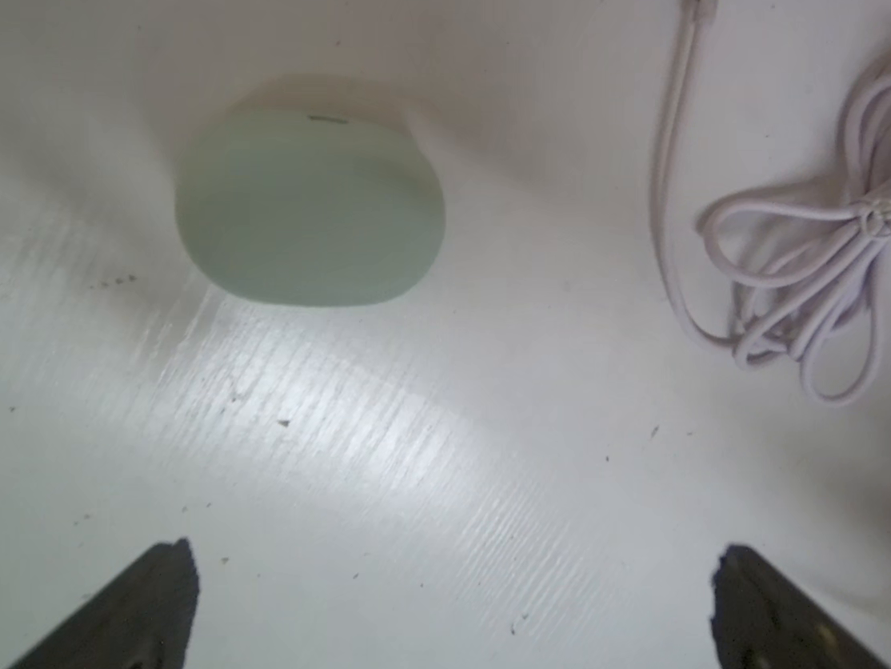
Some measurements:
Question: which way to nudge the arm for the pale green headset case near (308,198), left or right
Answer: left

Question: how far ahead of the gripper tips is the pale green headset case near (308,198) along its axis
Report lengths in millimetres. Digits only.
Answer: 42

